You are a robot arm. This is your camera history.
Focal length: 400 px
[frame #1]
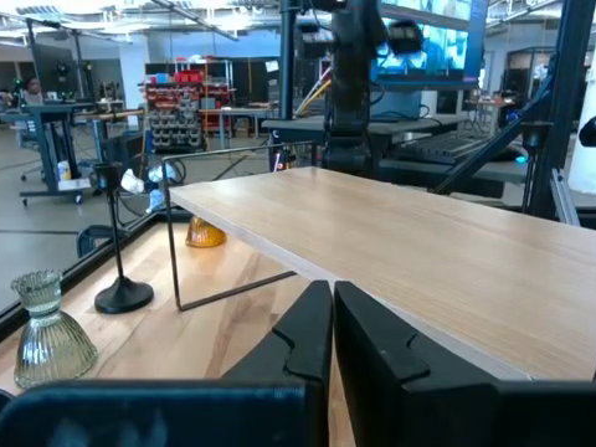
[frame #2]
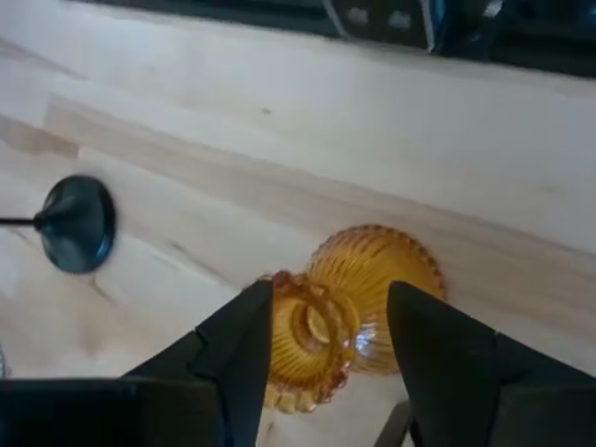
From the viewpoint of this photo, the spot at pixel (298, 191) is 0.2 m away.
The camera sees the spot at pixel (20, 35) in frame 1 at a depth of 3.8 m.
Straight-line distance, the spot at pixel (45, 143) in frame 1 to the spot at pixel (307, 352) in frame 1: 3.9 m.
